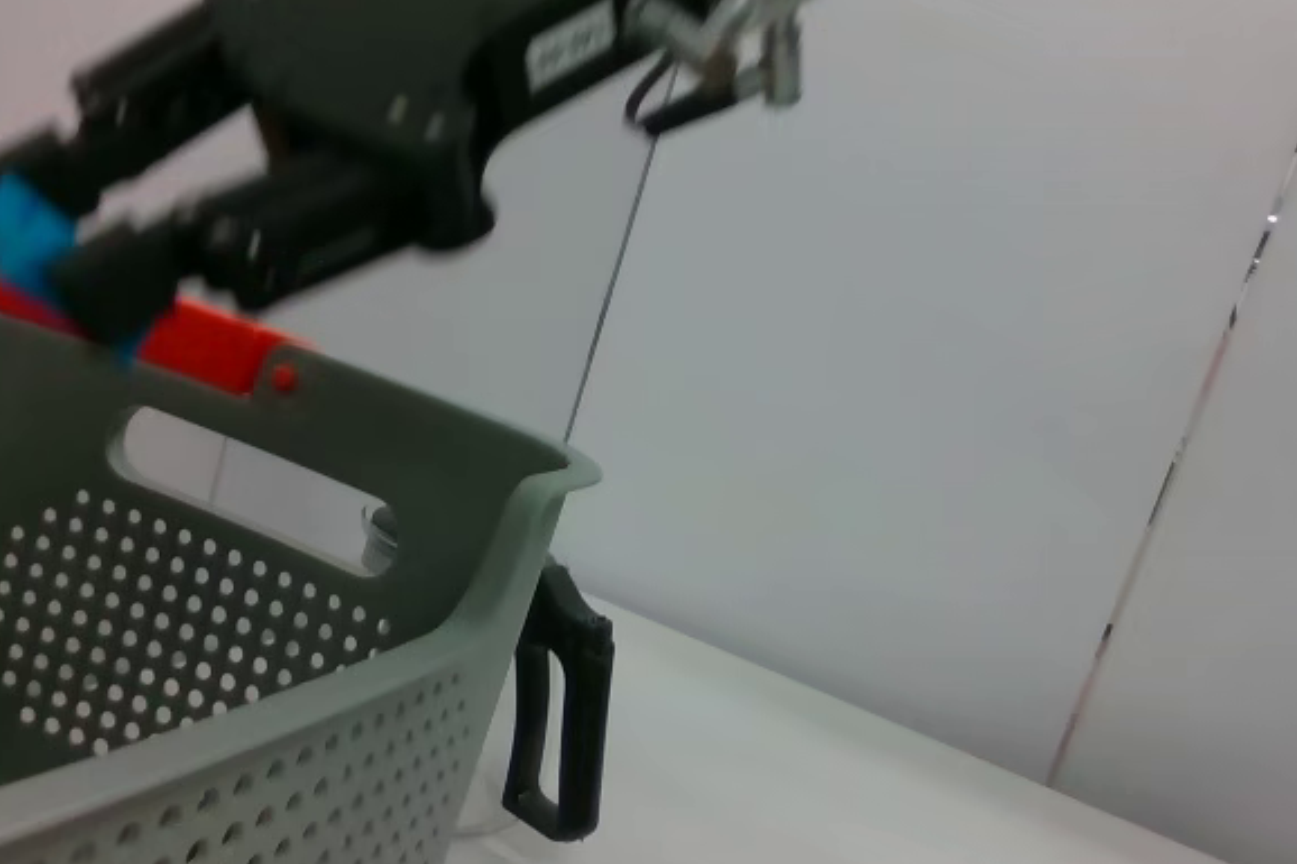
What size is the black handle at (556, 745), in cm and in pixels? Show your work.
Actual span ~ 10.5 cm
Opposite edges: (548, 837), (572, 580)
Apparent span = sqrt((572 - 548)**2 + (837 - 580)**2) = 258 px
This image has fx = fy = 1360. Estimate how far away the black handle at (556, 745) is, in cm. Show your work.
Depth = focal length * actual span / apparent span = 1360 * 10.5 / 258 = 55.3 cm
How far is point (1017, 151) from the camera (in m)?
0.880
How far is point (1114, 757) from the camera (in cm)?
90.6
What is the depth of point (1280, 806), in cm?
87.3
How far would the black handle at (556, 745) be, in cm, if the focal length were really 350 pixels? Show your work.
Depth = focal length * actual span / apparent span = 350 * 10.5 / 258 = 14.2 cm
